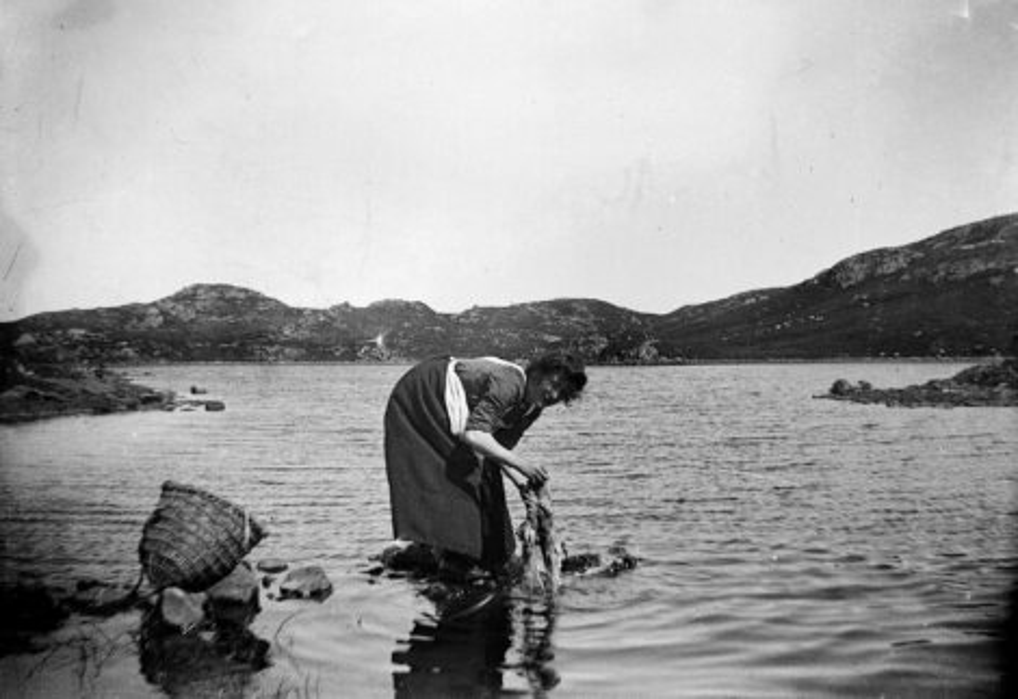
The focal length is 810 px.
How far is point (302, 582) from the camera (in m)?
6.23
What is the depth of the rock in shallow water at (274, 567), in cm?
687.9
